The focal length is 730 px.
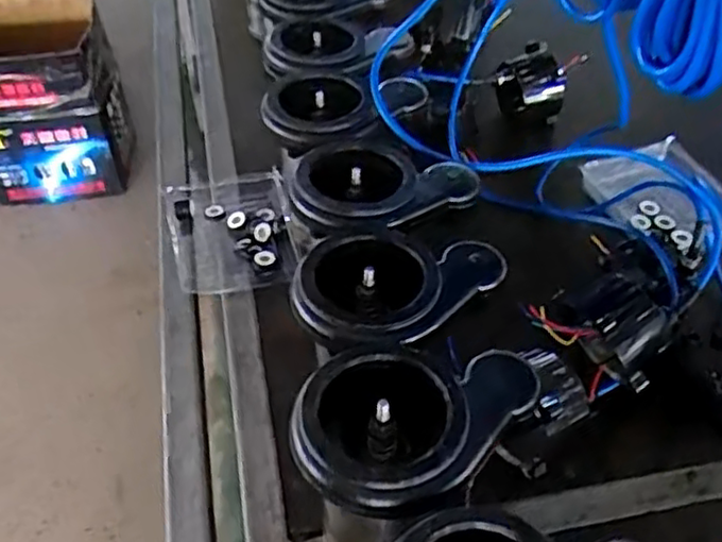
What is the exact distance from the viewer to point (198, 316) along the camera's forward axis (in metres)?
0.79

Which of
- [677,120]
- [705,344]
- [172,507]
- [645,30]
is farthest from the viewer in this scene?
[677,120]

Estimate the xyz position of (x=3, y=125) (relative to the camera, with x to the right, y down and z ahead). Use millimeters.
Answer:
(-939, -381, 1915)

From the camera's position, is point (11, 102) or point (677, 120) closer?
point (677, 120)

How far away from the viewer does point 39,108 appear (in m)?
1.88

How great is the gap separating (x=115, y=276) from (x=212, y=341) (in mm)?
1408

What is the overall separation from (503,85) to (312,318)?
0.60m

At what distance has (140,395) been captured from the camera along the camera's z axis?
193.5 cm

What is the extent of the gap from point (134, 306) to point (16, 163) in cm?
49.9

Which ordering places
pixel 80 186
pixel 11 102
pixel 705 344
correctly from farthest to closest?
pixel 80 186, pixel 11 102, pixel 705 344

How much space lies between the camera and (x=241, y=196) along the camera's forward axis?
35.93 inches

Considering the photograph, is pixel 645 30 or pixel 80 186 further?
pixel 80 186

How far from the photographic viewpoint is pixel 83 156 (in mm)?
2029

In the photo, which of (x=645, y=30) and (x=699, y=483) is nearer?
(x=645, y=30)

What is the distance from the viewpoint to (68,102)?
190.6 cm

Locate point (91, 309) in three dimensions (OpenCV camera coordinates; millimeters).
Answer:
(-756, 109, 2048)

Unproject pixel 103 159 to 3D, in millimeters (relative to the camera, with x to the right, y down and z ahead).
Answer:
(-732, -316, 2072)

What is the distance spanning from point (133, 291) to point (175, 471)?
4.875 ft

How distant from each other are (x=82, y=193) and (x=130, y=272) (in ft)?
0.89

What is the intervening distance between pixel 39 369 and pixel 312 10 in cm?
146.0

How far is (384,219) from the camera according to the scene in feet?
2.08

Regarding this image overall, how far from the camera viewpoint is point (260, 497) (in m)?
0.62

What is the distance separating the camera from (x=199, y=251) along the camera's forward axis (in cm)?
87.1
